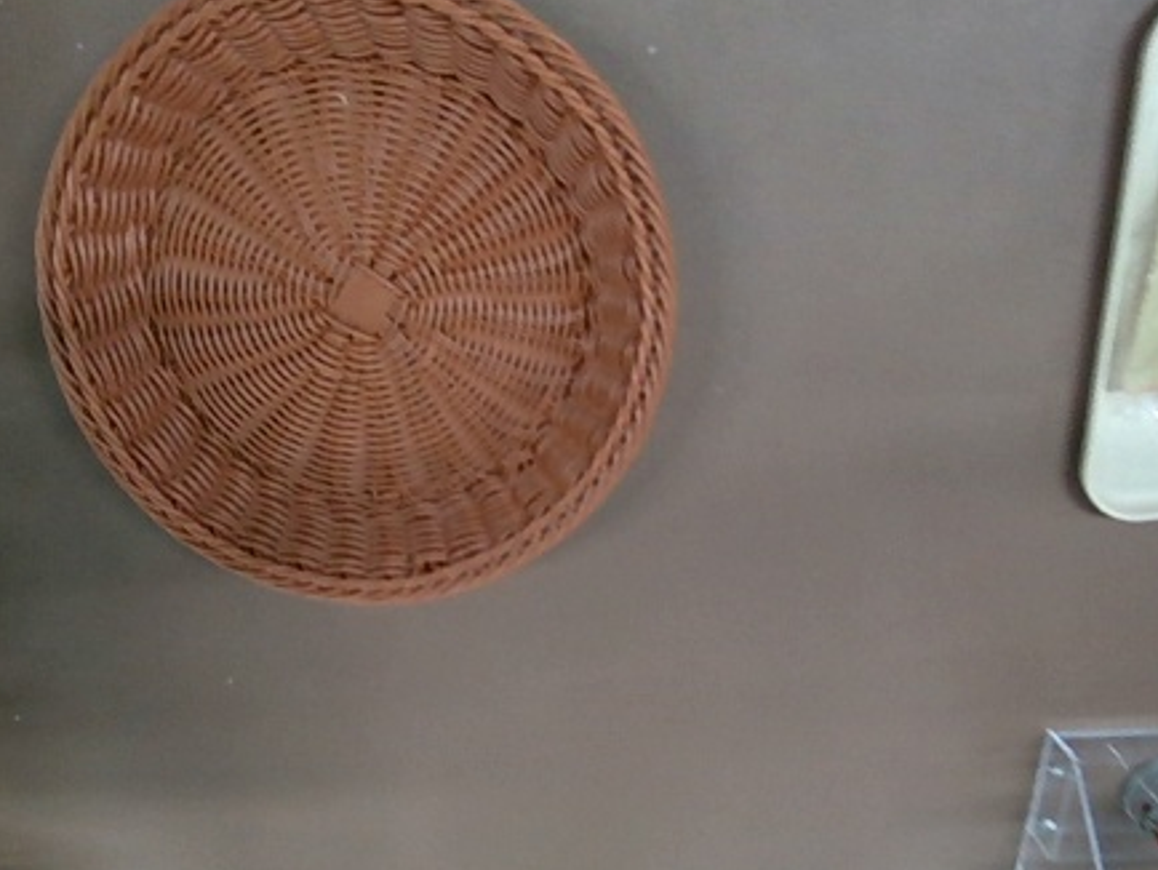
Measured from the camera, the basket at (356, 260) is 50.3 cm away.
The real width of the basket at (356, 260) is roughly 28.8 cm.
